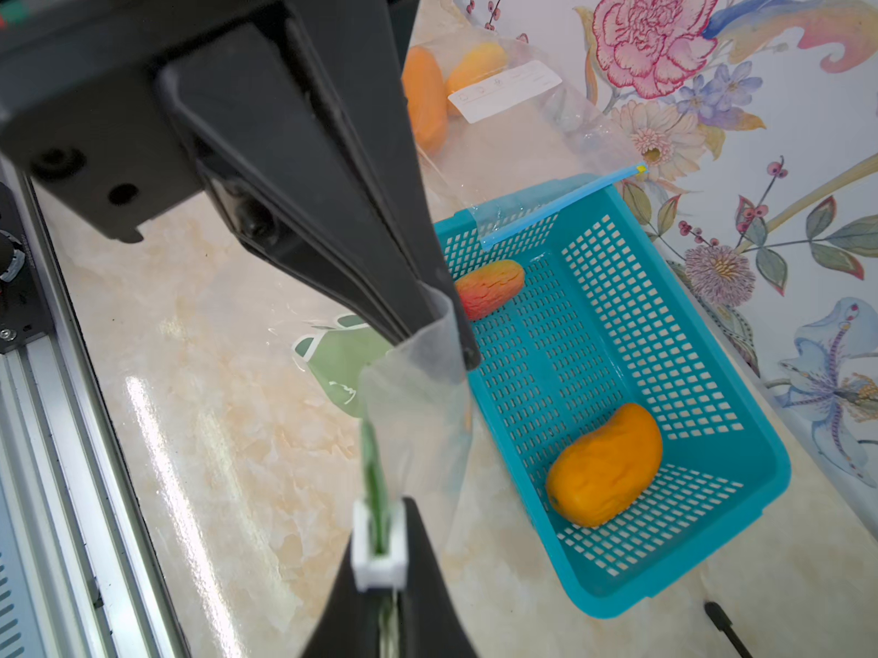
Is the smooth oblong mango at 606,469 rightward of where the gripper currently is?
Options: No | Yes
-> Yes
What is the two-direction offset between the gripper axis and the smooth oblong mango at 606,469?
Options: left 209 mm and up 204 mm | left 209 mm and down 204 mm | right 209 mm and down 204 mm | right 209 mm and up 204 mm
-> right 209 mm and down 204 mm
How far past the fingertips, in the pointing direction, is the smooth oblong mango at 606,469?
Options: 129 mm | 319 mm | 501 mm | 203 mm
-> 203 mm
